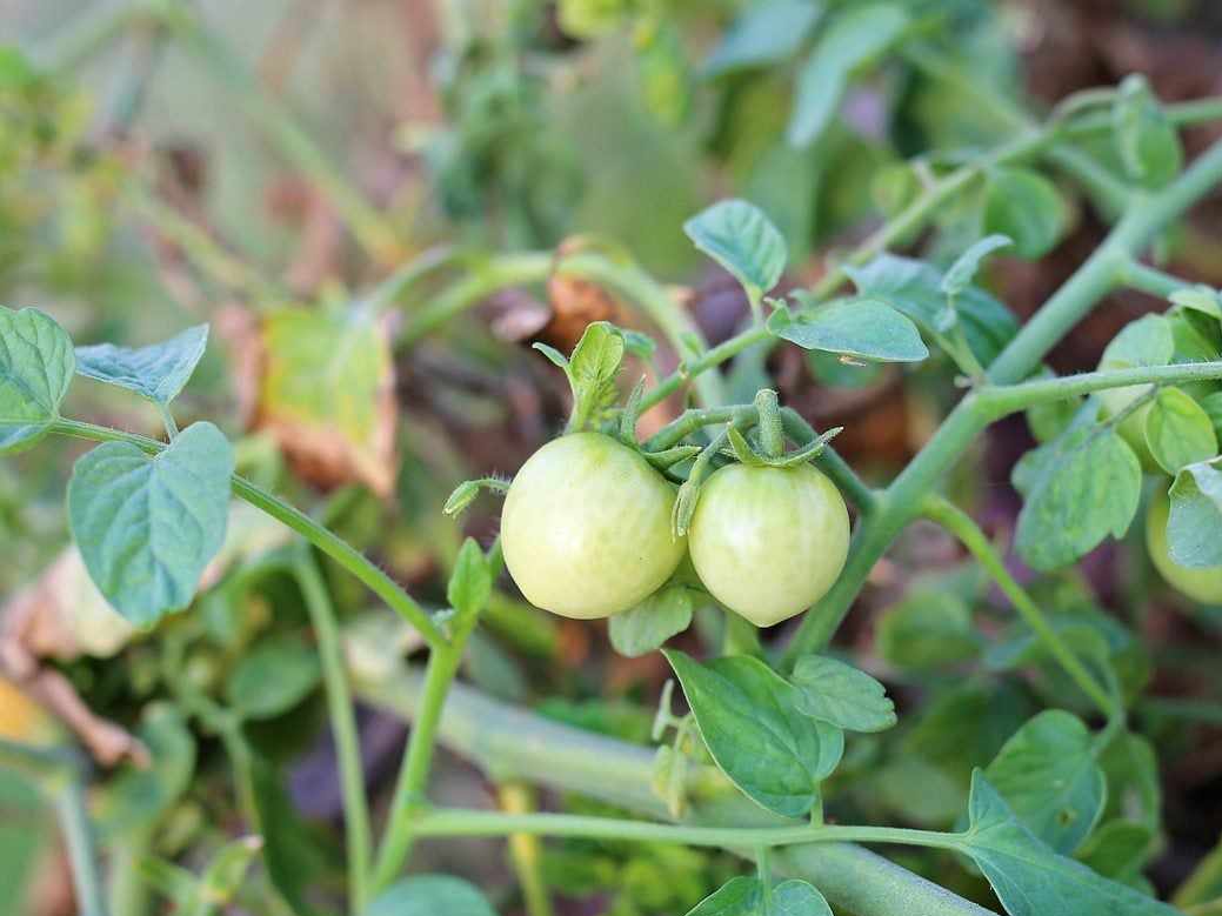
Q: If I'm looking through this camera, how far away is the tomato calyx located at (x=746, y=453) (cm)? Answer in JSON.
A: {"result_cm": 26}
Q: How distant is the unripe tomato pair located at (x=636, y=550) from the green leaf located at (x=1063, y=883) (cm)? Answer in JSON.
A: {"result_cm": 8}
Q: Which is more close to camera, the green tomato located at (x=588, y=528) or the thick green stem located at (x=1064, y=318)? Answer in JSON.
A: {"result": "green tomato"}
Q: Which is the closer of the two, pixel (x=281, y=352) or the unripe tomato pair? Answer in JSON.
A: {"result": "unripe tomato pair"}
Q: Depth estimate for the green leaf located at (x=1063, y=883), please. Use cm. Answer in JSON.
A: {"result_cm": 28}
